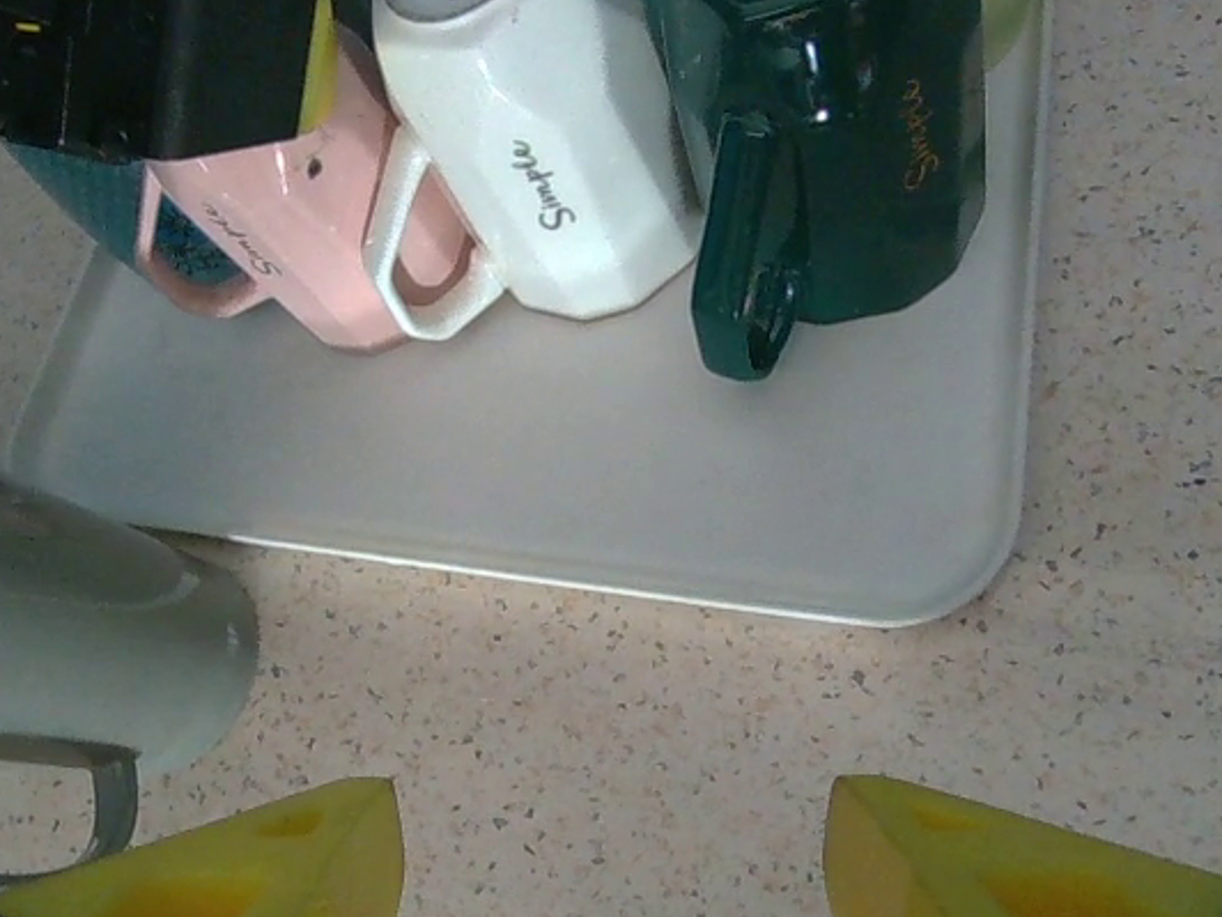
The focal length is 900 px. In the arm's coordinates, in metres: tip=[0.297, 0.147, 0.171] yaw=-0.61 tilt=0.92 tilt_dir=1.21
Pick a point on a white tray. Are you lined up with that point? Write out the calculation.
White tray: pixel (619, 479)
Going straight down, the gripper lands at: (799, 860)
Offset right in the image ≈ -0.045 m
Offset up in the image ≈ 0.112 m
Image right, in the arm's axes = (cos(yaw), sin(yaw)) = (cos(-0.61), sin(-0.61)) = (0.820, -0.573)
Image up, in the arm's axes = (-sin(yaw), cos(yaw)) = (0.573, 0.820)
Move = offset right × image right + offset up × image up = -0.045 × (0.820, -0.573) + 0.112 × (0.573, 0.820) = (0.027, 0.118) m
New position = tip + move = (0.297, 0.147) + (0.027, 0.118) = (0.324, 0.265) m
Distance to move = √(0.027² + 0.118²) = 0.121 m
Lined up (within 0.02 m)? 0.121 ≥ 0.02, so no
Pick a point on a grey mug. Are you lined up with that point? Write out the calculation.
Grey mug: pixel (44, 594)
Going straight down, the gripper lands at: (799, 860)
Offset right in the image ≈ -0.174 m
Offset up in the image ≈ 0.062 m
Image right, in the arm's axes = (cos(yaw), sin(yaw)) = (cos(-0.61), sin(-0.61)) = (0.820, -0.573)
Image up, in the arm's axes = (-sin(yaw), cos(yaw)) = (0.573, 0.820)
Move = offset right × image right + offset up × image up = -0.174 × (0.820, -0.573) + 0.062 × (0.573, 0.820) = (-0.107, 0.151) m
New position = tip + move = (0.297, 0.147) + (-0.107, 0.151) = (0.190, 0.298) m
Distance to move = √((-0.107)² + 0.151²) = 0.185 m
Lined up (within 0.02 m)? 0.185 ≥ 0.02, so no
